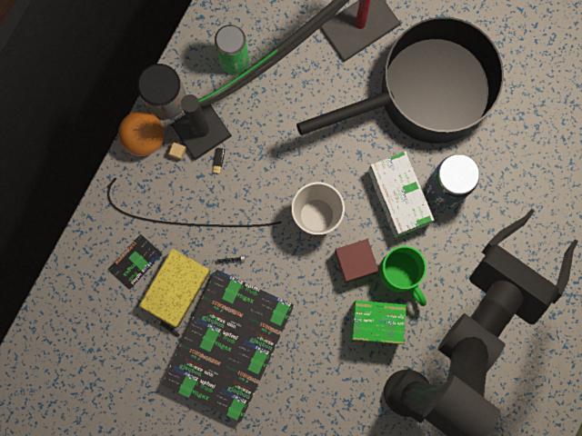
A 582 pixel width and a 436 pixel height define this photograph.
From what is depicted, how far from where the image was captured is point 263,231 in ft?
6.117

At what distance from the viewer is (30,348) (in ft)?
6.037

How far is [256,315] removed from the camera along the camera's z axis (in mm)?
1819

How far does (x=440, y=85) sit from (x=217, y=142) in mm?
411

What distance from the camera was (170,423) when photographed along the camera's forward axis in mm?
1823

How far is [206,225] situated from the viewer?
1862 millimetres

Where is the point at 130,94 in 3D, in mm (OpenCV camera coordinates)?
(-389, -300, 2555)

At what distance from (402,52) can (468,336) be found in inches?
27.29

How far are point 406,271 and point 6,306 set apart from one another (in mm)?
1057

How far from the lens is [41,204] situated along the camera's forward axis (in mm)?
2313

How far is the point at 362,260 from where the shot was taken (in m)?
1.799

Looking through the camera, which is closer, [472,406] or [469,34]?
[472,406]

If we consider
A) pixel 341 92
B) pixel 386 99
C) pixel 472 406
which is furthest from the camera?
pixel 341 92

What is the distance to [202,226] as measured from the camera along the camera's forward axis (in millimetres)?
1866

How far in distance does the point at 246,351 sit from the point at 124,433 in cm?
25.6

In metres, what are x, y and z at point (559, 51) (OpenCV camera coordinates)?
(0.485, -0.301, 1.903)
